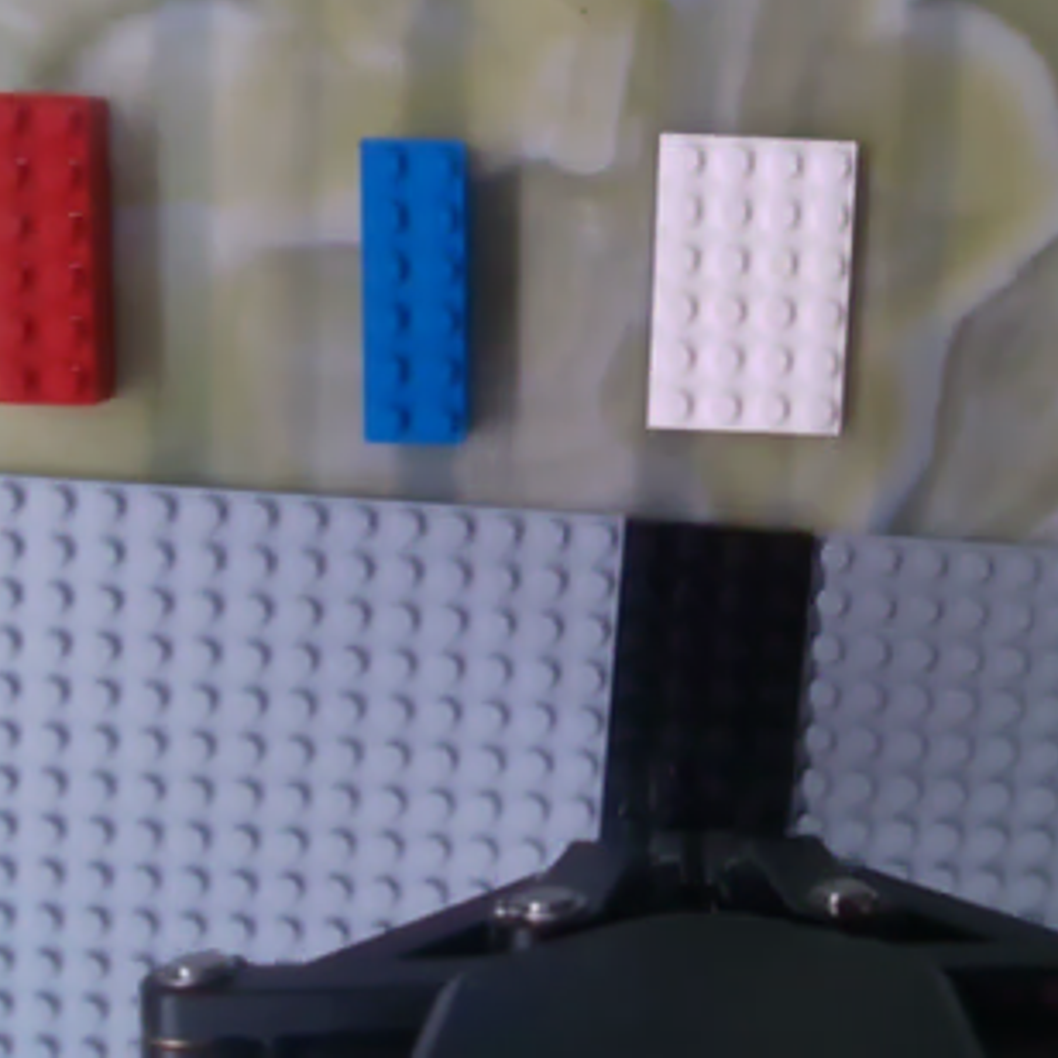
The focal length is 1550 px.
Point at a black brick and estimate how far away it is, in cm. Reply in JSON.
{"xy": [716, 664], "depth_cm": 26.3}
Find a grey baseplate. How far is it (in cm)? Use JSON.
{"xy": [66, 719], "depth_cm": 26.0}
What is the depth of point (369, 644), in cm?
26.1
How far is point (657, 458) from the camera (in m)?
0.261
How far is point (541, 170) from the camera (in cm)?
25.2
